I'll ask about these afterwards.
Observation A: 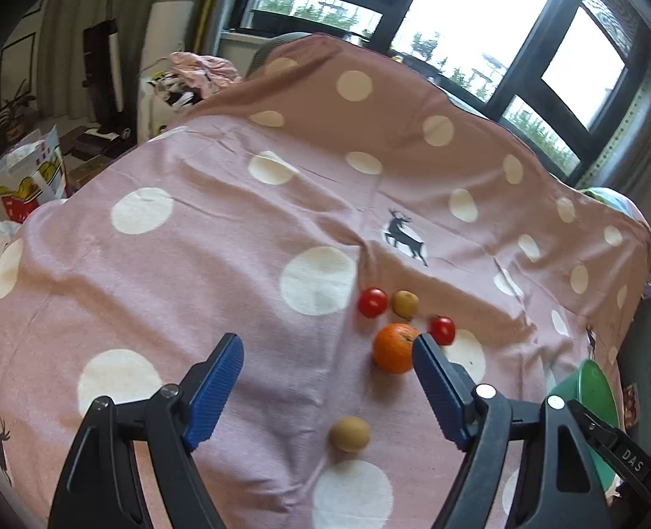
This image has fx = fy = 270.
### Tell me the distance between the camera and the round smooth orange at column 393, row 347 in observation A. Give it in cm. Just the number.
19.0

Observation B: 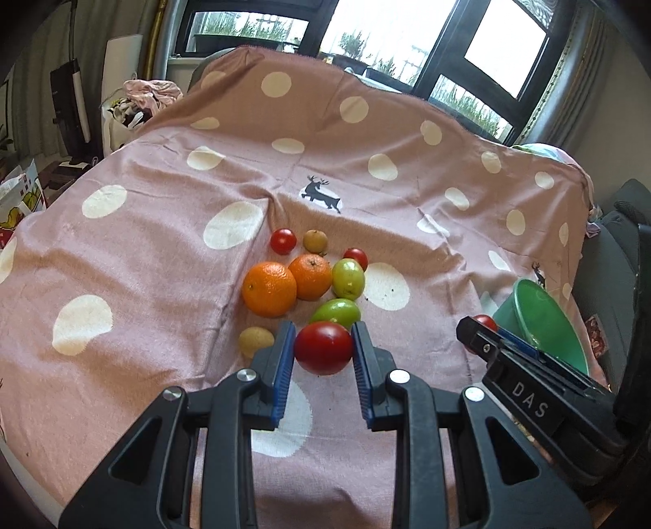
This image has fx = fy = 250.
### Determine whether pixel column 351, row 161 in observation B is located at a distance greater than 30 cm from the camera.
yes

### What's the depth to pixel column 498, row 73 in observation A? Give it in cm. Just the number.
75.2

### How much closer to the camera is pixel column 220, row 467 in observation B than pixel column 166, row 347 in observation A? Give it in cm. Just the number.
11.6

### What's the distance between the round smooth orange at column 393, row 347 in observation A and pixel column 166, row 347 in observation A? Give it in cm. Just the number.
16.7

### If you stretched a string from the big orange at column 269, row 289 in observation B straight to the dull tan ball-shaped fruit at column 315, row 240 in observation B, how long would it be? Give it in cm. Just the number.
10.2

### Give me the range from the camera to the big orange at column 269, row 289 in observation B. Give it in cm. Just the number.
18.4

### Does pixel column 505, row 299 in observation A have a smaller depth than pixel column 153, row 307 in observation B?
no

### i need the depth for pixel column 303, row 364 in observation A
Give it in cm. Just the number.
16.4

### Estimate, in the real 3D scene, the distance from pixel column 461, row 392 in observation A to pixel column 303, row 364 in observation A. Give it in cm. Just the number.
11.2

